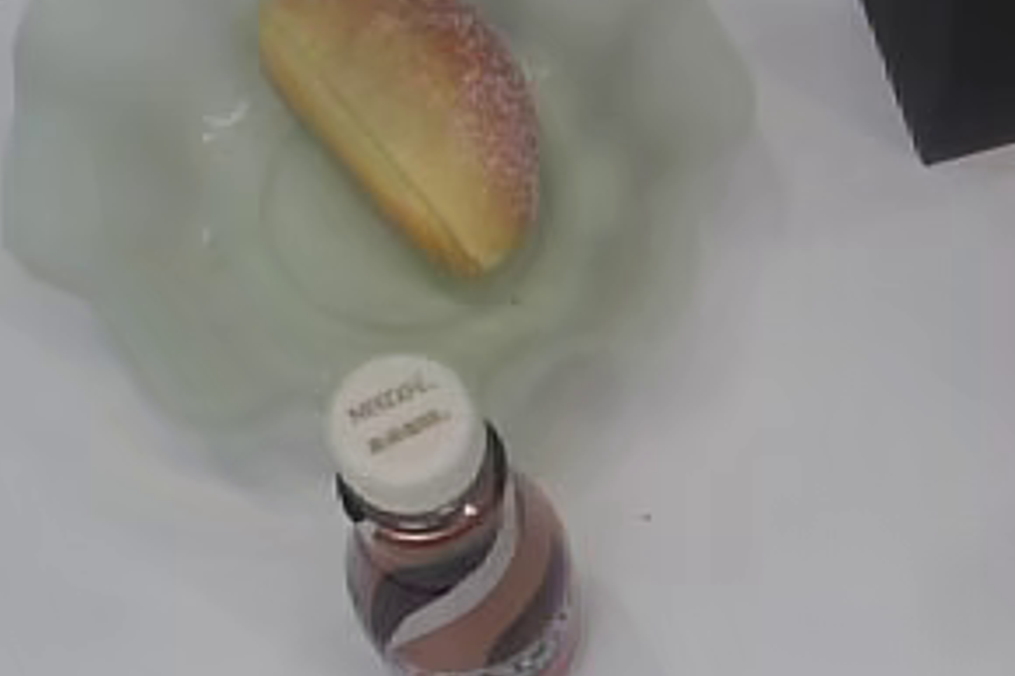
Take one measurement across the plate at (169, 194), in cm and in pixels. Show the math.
Physical span ≈ 21.8 cm
Opposite edges: (4, 168), (733, 48)
Span in the image = √((733 - 4)² + (168 - 48)²) = 739 px
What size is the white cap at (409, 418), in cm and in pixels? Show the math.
Physical span ≈ 3.4 cm
Opposite edges: (409, 355), (409, 513)
Span in the image = 513 - 355 = 158 px
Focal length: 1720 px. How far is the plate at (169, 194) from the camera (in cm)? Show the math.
Distance from the camera = focal length · physical span / span in the image = 1720 · 21.8 / 739 = 50.7 cm
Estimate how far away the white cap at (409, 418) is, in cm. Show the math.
Distance from the camera = focal length · physical span / span in the image = 1720 · 3.4 / 158 = 37.0 cm
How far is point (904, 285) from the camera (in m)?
0.564
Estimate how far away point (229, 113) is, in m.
0.559
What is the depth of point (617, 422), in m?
0.543
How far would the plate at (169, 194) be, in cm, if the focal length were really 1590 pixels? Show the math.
Distance from the camera = focal length · physical span / span in the image = 1590 · 21.8 / 739 = 46.9 cm
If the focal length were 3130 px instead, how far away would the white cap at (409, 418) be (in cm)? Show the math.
Distance from the camera = focal length · physical span / span in the image = 3130 · 3.4 / 158 = 67.4 cm
